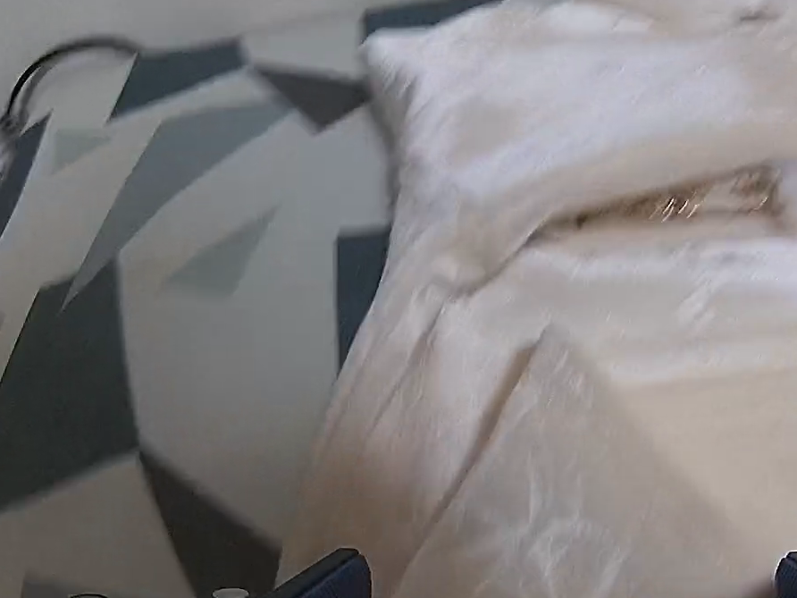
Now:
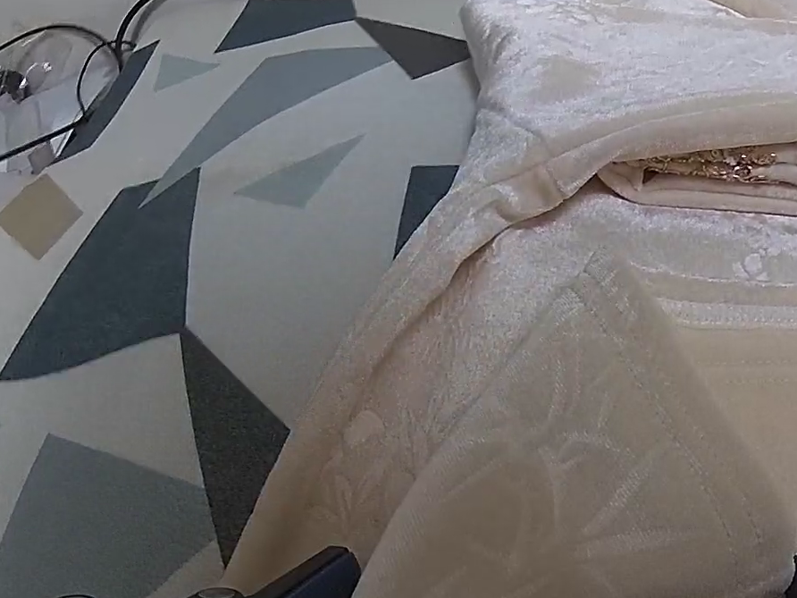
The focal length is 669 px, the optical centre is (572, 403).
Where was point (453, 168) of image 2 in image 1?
[382, 238]
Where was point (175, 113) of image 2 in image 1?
[80, 196]
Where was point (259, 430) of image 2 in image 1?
[244, 555]
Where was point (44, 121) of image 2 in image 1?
out of view
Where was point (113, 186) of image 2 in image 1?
[30, 287]
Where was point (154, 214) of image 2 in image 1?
[79, 316]
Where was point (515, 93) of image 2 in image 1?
[436, 150]
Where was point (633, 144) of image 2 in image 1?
[566, 199]
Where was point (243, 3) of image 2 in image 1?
[130, 62]
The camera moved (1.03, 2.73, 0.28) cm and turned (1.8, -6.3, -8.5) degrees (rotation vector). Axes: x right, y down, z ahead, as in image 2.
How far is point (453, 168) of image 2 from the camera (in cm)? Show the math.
Match in image 1: (382, 238)
Lens distortion: too large to triangulate
Depth ≈ 26.4 cm
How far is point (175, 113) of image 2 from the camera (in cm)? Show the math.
Match in image 1: (80, 196)
Lens distortion: too large to triangulate
Depth ≈ 32.6 cm
